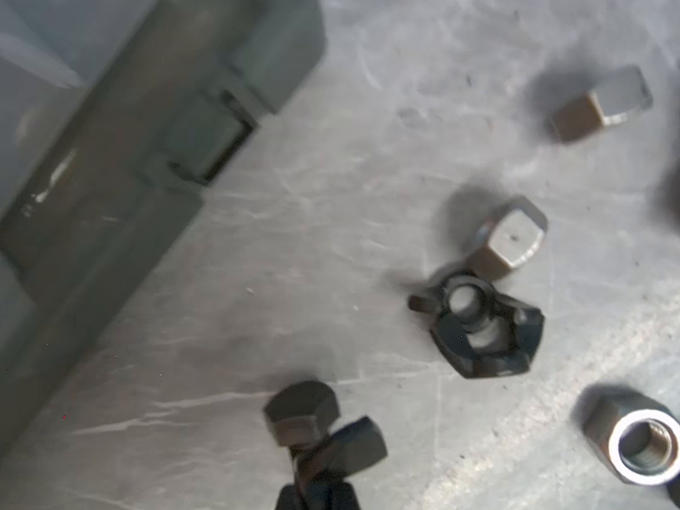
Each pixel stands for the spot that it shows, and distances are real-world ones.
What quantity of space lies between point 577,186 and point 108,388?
19.1cm

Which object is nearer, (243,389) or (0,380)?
(0,380)

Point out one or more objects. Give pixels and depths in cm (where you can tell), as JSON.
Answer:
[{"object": "open organiser case", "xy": [124, 168]}, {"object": "black bolt", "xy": [302, 419], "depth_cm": 13.1}]

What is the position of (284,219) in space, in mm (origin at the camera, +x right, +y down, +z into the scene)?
(-22, -12, 155)

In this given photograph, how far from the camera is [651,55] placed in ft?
0.471

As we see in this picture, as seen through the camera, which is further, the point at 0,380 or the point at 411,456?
the point at 411,456

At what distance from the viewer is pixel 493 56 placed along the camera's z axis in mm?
148

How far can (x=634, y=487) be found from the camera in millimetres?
145

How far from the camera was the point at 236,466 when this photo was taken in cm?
15.8

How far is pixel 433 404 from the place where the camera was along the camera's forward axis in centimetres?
15.1

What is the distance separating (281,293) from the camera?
0.510 feet

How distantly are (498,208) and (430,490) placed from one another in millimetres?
99

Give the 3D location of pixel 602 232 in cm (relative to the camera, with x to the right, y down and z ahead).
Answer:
(8.8, -0.7, 14.5)

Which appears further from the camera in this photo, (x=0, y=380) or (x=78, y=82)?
(x=78, y=82)

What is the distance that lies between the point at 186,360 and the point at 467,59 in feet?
0.483

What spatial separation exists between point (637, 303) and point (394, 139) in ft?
0.320

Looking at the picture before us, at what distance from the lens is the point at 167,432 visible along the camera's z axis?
6.30 inches

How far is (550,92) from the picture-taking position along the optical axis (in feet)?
0.480
